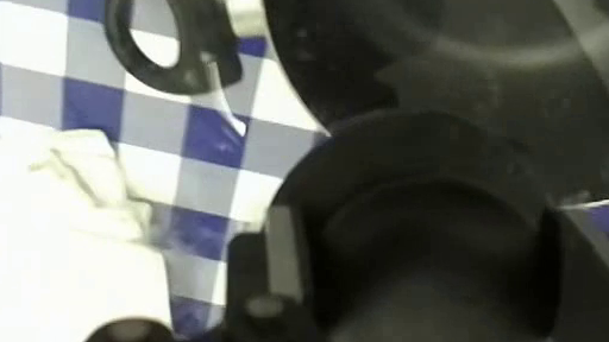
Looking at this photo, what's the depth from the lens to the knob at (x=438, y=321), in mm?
152
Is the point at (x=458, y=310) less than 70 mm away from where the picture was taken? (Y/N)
N.
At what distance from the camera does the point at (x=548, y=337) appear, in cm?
16.0
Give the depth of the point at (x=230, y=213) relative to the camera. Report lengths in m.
0.604
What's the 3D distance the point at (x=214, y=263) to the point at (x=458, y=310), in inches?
19.5
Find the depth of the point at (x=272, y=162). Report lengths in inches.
22.5
